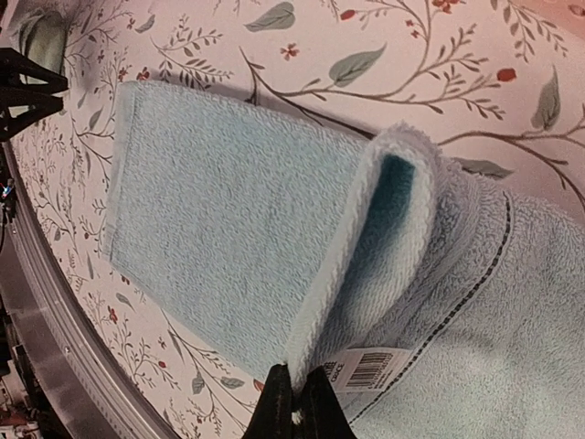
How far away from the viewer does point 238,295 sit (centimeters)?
18.2 centimeters.
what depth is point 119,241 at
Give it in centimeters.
23.2 centimeters.
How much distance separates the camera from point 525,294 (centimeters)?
10.6 centimeters.
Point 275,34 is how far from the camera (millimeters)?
157 millimeters.
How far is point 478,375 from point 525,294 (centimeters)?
4.3 centimeters.
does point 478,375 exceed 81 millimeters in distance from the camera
Yes.
